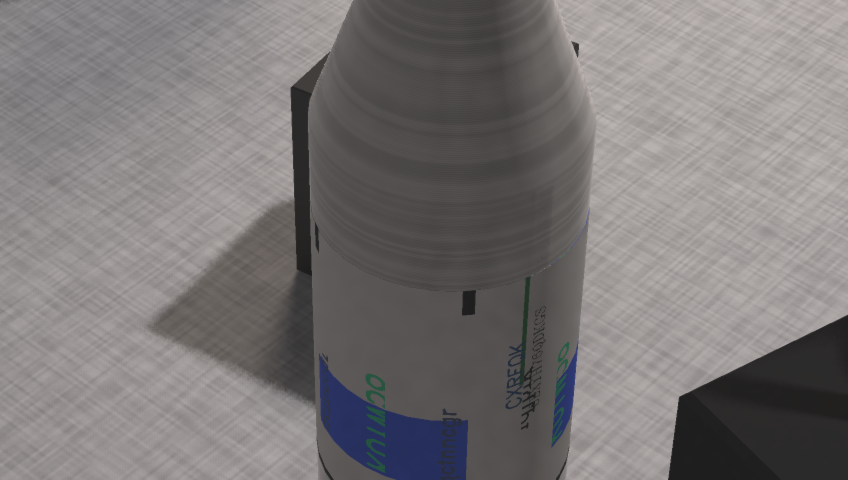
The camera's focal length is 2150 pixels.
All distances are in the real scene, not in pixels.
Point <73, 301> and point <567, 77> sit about 22.1 cm from each other.
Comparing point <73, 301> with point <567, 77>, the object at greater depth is point <73, 301>.
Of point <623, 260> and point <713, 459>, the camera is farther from point <623, 260>.
